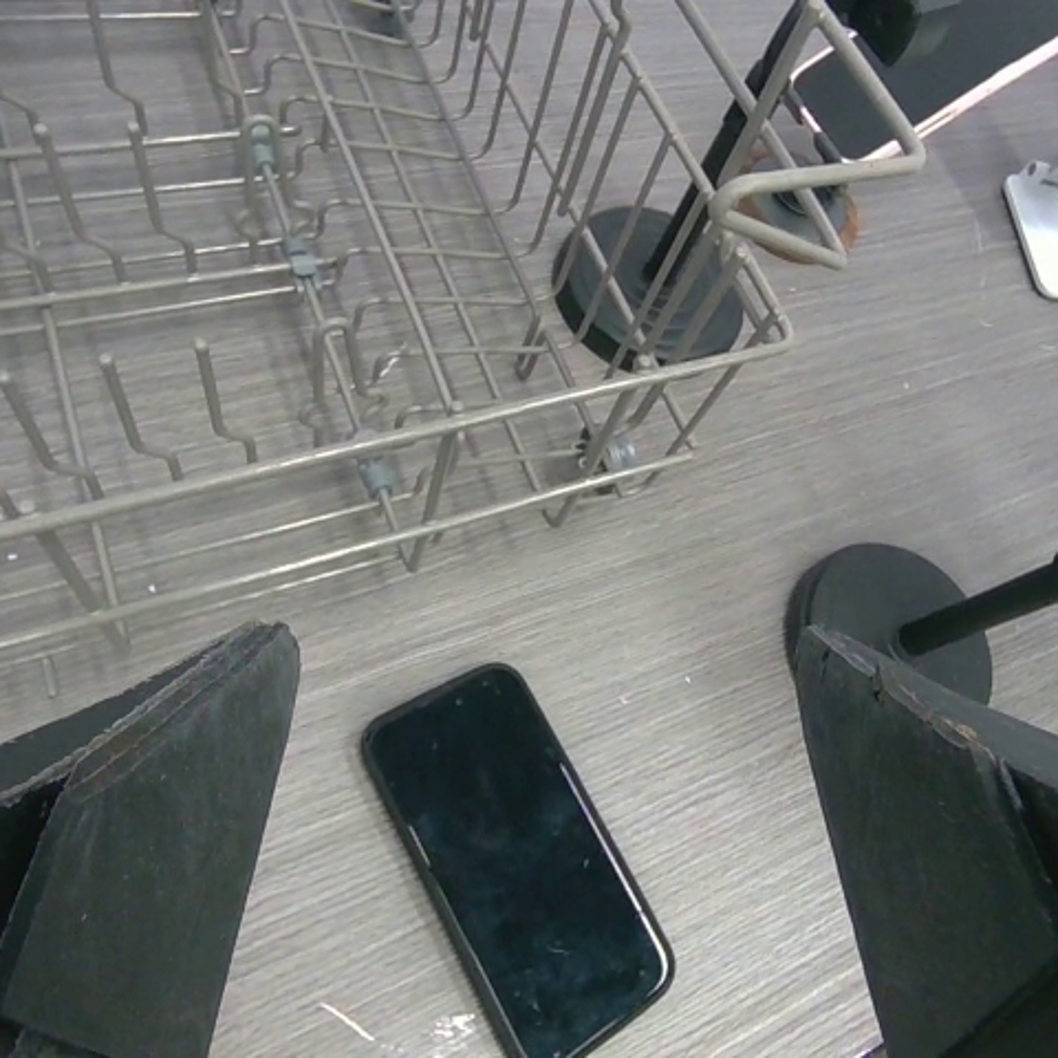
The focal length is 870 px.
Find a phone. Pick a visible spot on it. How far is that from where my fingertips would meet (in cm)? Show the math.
Where the fingertips would meet: at (544, 639), depth: about 14.9 cm
Phone: at (534, 893), depth: about 34.1 cm
Ahead = object depth - fingertip depth = 34.1 - 14.9 = 19.2 cm
Right of the fingertips: about -0.8 cm
Down from the fingertips: about 12.4 cm
Straight-line distance = sqrt(ahead^2 + right^2 + down^2) = sqrt(19.2^2 + (-0.8)^2 + 12.4^2) = 22.9 cm
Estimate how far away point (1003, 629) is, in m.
0.471
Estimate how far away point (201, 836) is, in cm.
10.8
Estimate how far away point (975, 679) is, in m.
0.436
